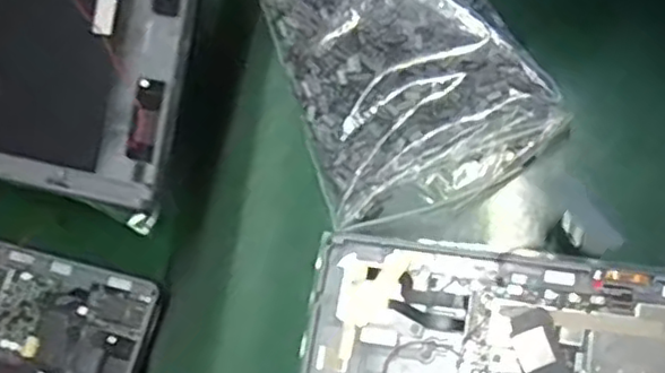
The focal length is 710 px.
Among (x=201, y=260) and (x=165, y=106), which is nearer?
(x=165, y=106)

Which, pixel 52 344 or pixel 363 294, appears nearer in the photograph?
pixel 363 294

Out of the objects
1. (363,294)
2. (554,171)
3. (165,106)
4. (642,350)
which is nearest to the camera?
(642,350)

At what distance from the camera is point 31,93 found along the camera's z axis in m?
0.406

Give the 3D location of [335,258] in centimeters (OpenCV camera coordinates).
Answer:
(0.3, 3.4, 33.7)

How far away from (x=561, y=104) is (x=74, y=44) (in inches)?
10.43

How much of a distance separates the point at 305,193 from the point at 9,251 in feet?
0.565

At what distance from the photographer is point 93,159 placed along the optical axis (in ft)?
1.270

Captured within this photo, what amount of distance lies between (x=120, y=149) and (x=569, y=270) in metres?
0.228

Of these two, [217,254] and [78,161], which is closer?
[78,161]

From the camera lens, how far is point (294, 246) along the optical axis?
42.7 cm

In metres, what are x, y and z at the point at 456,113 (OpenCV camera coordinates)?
(0.075, -0.044, 0.423)

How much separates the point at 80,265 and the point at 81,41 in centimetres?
12.9

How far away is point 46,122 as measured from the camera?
0.401 meters

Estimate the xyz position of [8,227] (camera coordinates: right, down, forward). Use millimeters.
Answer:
(-183, 25, 457)

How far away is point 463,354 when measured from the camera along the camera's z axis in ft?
1.020

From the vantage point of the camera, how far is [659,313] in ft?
0.975

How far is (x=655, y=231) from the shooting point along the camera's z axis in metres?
0.380

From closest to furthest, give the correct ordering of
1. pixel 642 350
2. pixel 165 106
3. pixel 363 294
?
pixel 642 350
pixel 363 294
pixel 165 106

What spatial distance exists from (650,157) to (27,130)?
0.342 m

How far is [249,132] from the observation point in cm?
45.2

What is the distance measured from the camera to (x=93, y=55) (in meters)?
0.393
